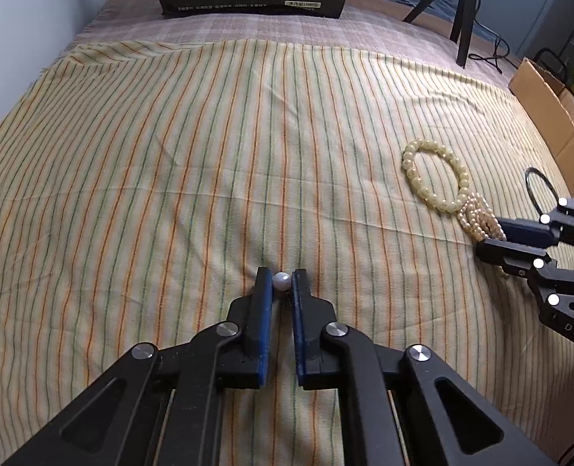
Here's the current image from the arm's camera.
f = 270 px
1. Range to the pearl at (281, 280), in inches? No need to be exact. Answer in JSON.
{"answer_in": 5}
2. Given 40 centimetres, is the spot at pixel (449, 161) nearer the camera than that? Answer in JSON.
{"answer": true}
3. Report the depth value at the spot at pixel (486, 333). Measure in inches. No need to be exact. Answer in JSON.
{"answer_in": 5}
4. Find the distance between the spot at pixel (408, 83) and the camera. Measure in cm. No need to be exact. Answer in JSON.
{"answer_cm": 21}
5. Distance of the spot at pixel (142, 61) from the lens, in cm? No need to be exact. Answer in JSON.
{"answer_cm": 18}
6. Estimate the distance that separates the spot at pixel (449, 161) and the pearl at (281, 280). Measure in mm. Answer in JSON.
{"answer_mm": 157}
